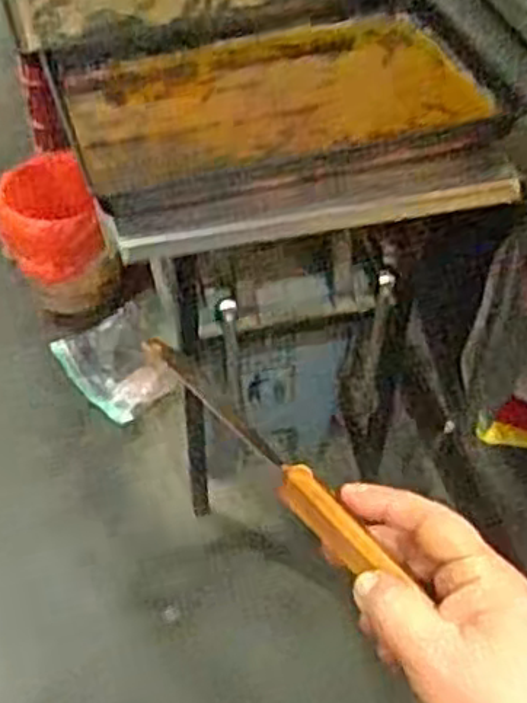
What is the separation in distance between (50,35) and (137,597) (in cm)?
95.8

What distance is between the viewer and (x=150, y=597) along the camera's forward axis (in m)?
1.60

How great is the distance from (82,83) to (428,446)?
2.965ft

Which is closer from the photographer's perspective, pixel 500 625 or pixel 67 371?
pixel 500 625

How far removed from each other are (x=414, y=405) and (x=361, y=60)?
622mm

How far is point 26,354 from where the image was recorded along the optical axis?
2124mm

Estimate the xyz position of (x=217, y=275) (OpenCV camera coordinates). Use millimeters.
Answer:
(-72, -112, 1411)

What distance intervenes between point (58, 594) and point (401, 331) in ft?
2.64

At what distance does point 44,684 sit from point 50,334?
0.90 meters

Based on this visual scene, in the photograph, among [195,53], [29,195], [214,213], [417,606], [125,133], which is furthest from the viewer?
[29,195]

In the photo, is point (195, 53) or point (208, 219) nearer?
point (208, 219)

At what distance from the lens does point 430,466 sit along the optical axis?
1.77 meters

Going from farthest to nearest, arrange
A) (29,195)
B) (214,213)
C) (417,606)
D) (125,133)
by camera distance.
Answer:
(29,195), (125,133), (214,213), (417,606)

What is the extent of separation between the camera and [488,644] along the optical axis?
0.35m

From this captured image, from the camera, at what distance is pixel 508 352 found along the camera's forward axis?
166.4 cm

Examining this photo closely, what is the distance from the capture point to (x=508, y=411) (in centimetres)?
168.0

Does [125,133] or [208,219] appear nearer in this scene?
[208,219]

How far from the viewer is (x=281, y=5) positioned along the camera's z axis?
158.2cm

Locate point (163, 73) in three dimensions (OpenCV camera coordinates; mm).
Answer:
(-155, -415, 1450)

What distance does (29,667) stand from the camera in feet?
4.91

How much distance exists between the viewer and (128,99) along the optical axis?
1388mm

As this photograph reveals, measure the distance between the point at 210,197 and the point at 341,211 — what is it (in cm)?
17.2

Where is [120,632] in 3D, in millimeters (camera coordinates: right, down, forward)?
(-262, 511, 1553)
